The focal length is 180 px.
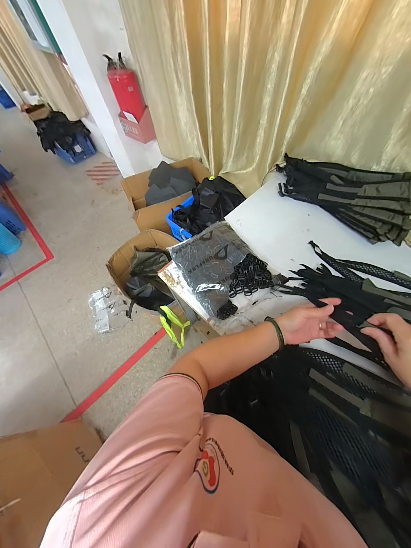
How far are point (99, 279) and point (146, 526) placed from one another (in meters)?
1.680

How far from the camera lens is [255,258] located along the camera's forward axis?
0.631 m

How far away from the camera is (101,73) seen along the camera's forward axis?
1.278 metres

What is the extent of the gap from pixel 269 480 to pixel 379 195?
92.1 centimetres

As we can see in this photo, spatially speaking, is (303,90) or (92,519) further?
(303,90)

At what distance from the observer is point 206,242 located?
66.2 centimetres

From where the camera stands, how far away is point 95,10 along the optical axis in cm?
108.3

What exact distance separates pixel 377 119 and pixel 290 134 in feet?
1.034

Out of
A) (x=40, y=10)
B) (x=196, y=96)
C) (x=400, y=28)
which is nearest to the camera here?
(x=400, y=28)

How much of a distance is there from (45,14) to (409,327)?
93.50 inches

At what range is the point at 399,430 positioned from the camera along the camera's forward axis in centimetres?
38.2

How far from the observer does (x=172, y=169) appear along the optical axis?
1.334 metres

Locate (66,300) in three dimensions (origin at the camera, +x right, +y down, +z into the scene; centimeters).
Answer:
(-112.8, 21.9, 148.3)

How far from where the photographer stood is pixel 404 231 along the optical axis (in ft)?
2.072

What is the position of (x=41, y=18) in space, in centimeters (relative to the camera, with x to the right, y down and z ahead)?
(-113.0, -175.7, 125.8)

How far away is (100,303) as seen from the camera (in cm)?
139.7

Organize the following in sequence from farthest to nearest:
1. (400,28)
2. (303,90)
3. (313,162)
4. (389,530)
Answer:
(313,162)
(303,90)
(400,28)
(389,530)

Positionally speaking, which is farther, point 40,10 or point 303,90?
point 40,10

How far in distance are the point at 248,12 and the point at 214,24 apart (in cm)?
17.2

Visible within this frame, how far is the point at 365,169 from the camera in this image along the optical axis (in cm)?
74.0

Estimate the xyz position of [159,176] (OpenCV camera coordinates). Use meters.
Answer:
(-0.340, -0.714, 1.346)

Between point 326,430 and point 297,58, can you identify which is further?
point 297,58

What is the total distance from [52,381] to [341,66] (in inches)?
81.03
